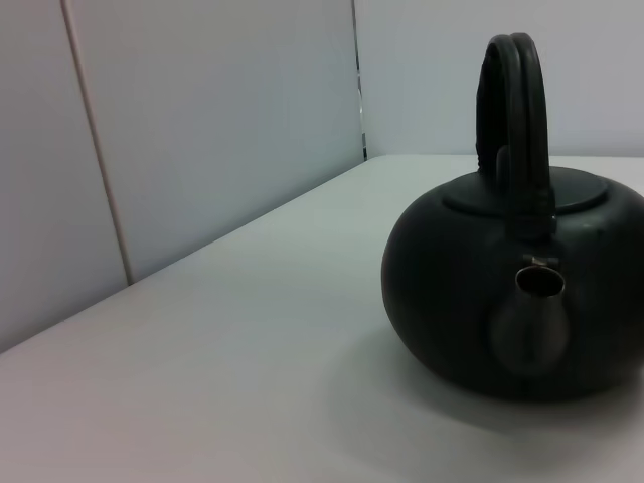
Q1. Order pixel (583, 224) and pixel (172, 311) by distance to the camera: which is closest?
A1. Pixel (583, 224).

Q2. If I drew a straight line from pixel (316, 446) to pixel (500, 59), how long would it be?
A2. About 0.18 meters.

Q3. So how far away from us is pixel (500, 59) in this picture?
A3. About 0.25 meters.

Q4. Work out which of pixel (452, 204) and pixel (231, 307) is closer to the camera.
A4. Pixel (452, 204).

